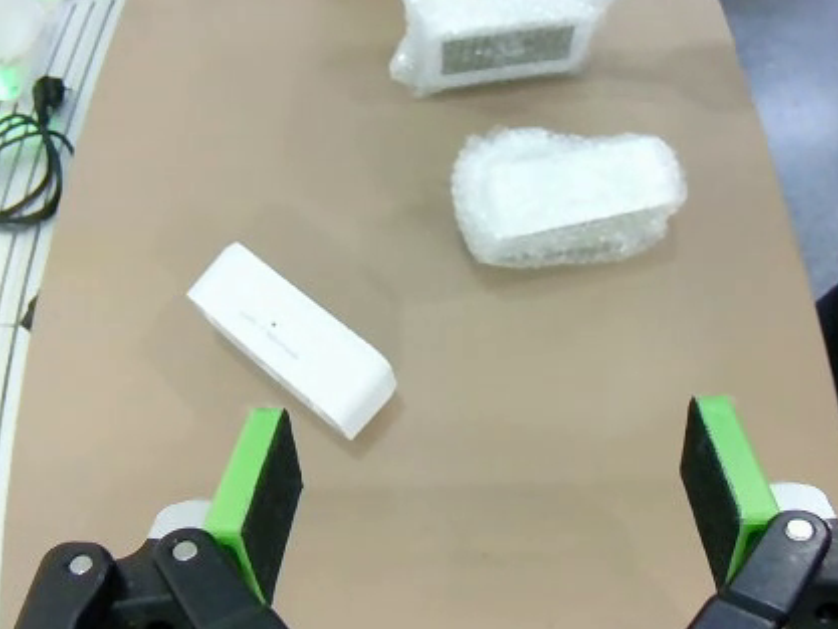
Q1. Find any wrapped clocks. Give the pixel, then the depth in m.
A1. <501, 29>, 0.555m

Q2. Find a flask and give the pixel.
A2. No flask in this image

